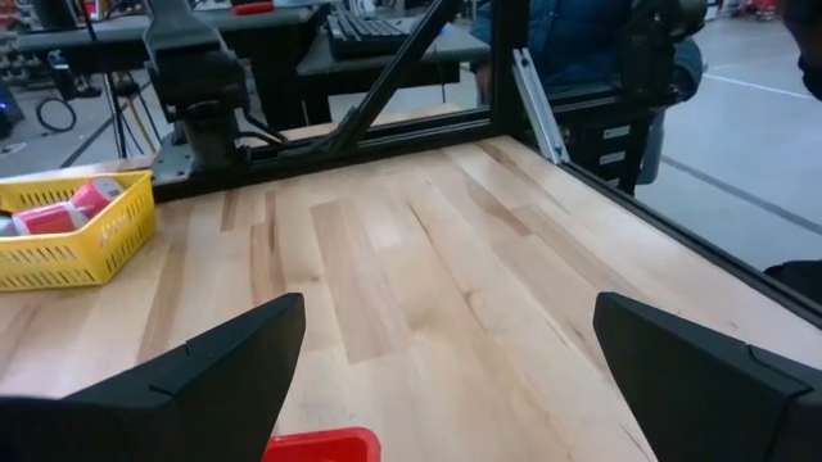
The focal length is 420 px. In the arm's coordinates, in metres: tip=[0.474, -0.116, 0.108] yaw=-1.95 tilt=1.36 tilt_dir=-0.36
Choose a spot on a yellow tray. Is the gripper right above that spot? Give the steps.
Yellow tray: at (75, 258)
Spot straight below the gripper: below the picture
Error right in the picture ≈ -0.282 m
Error up in the picture ≈ 0.176 m
Picture right, in the arm's axes = (cos(yaw), sin(yaw)) = (cos(-1.95), sin(-1.95)) = (-0.370, -0.929)
Picture up, in the arm's axes = (-sin(yaw), cos(yaw)) = (0.929, -0.370)
Move = error right × picture right + error up × picture up = -0.282 × (-0.370, -0.929) + 0.176 × (0.929, -0.370) = (0.268, 0.197) m
Target = tip + move = (0.474, -0.116) + (0.268, 0.197) = (0.742, 0.081) m
Distance to move = √(0.268² + 0.197²) = 0.333 m
Lined up (within 0.02 m)? 0.333 ≥ 0.02, so no
